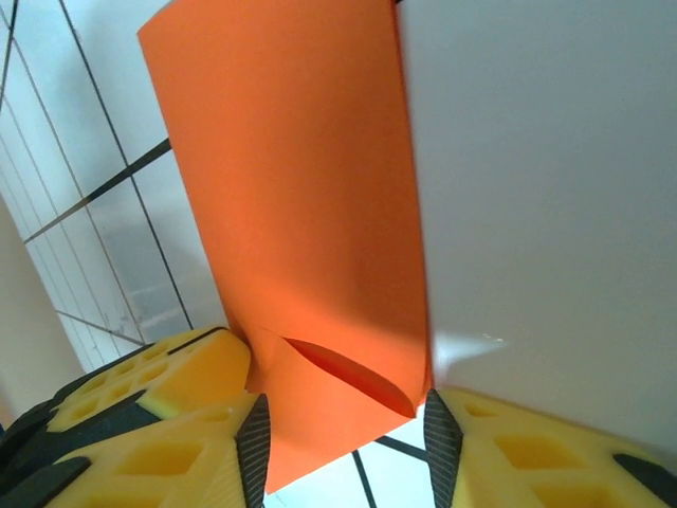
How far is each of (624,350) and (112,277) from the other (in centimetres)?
28.6

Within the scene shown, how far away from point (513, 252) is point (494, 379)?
2.8 centimetres

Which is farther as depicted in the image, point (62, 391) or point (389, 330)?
point (62, 391)

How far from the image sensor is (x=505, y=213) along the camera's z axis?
68 millimetres

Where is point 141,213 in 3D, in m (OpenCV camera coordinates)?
(-0.091, -0.021, 0.192)

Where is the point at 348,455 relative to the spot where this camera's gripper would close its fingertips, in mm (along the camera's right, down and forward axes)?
(1, 30, 43)

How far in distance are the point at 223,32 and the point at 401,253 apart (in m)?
0.067

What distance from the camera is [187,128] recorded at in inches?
5.02

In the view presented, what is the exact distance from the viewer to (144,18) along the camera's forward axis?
0.127 metres

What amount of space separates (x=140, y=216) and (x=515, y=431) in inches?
7.10

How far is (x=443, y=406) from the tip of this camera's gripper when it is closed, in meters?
0.024

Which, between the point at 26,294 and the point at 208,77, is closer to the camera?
the point at 208,77

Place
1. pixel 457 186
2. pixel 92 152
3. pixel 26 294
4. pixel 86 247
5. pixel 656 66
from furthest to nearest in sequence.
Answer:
pixel 26 294 > pixel 86 247 > pixel 92 152 > pixel 457 186 > pixel 656 66

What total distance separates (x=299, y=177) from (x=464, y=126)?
4.3cm

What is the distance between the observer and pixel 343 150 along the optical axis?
87 mm

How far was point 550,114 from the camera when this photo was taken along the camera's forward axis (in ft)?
0.192

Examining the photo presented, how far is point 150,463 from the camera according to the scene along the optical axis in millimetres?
70

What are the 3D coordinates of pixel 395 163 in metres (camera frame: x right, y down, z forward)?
(0.011, -0.018, 0.079)

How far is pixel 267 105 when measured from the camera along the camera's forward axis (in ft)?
0.321

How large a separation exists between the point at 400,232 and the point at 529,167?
1.12 inches

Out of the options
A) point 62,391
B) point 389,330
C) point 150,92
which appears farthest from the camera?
point 62,391

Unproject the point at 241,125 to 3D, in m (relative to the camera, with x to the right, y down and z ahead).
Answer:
(-0.025, -0.034, 0.107)

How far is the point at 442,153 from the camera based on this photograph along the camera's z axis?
0.239ft

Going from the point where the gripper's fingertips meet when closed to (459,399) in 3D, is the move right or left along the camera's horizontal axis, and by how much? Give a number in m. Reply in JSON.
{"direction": "right", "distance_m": 0.022}

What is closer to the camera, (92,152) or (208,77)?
(208,77)

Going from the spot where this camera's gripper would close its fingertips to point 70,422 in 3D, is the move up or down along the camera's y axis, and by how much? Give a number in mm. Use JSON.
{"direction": "down", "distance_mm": 19}

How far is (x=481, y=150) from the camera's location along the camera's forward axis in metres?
0.067
